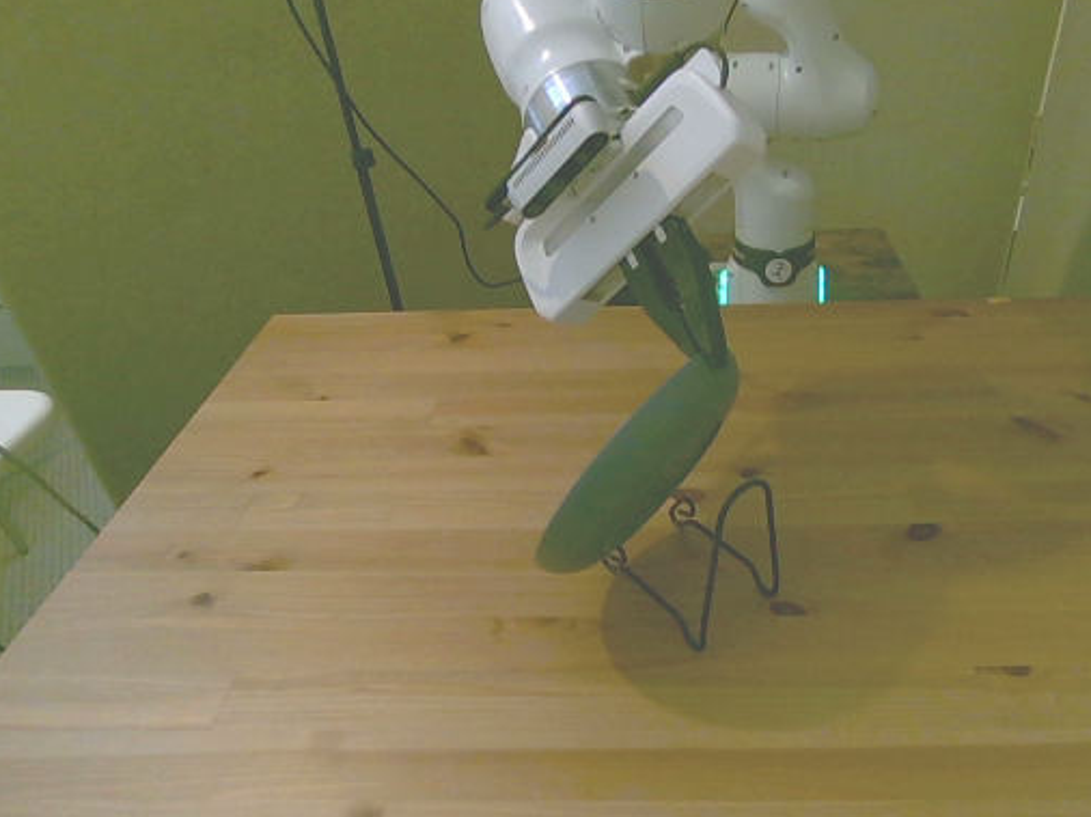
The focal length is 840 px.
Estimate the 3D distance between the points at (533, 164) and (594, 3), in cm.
14.1
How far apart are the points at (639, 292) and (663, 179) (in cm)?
7.3
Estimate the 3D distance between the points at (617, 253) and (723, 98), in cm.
12.0
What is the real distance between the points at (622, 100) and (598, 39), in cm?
6.5
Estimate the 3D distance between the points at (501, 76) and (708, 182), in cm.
18.2
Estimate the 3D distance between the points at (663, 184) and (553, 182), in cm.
9.8
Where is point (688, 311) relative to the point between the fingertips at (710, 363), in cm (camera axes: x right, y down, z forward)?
-1.4, -3.2, -0.2
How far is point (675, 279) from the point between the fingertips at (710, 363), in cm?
5.8
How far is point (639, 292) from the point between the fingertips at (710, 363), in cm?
6.9
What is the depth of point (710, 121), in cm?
50.7
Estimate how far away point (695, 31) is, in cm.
58.7
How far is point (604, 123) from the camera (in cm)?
55.4
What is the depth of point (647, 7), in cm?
55.9
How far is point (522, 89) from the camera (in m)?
0.582
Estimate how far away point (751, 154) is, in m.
0.519
